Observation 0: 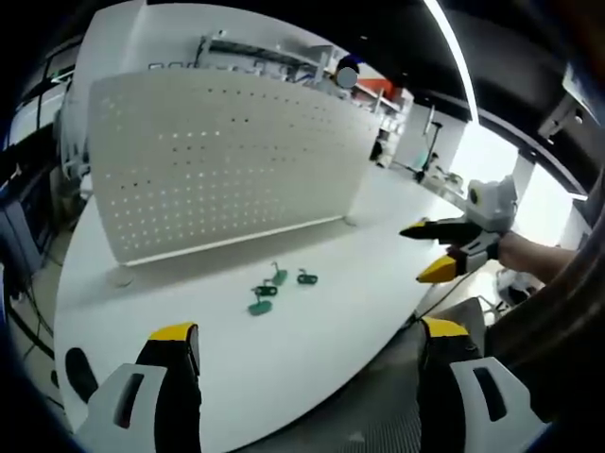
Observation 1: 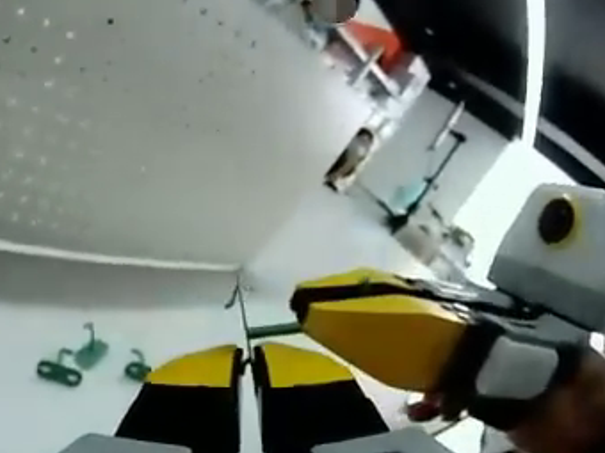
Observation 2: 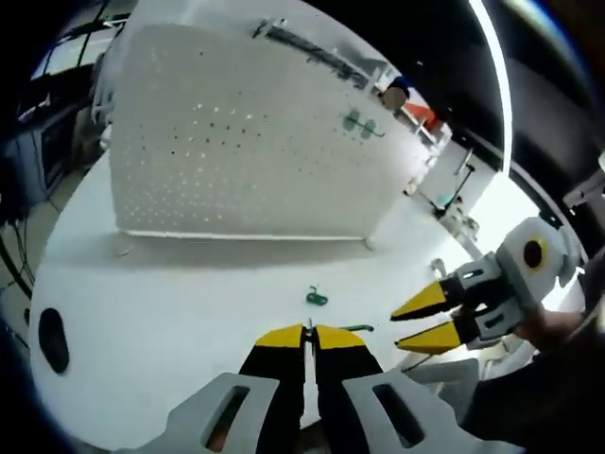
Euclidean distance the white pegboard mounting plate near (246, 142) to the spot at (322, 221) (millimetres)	288
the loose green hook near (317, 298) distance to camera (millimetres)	375
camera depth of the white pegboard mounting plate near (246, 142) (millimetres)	288
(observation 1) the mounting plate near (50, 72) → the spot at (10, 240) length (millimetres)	208
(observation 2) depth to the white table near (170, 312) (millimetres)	237
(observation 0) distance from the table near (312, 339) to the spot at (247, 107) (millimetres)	426
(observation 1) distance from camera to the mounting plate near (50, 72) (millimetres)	251
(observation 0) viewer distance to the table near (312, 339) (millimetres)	308
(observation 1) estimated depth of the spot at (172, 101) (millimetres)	360
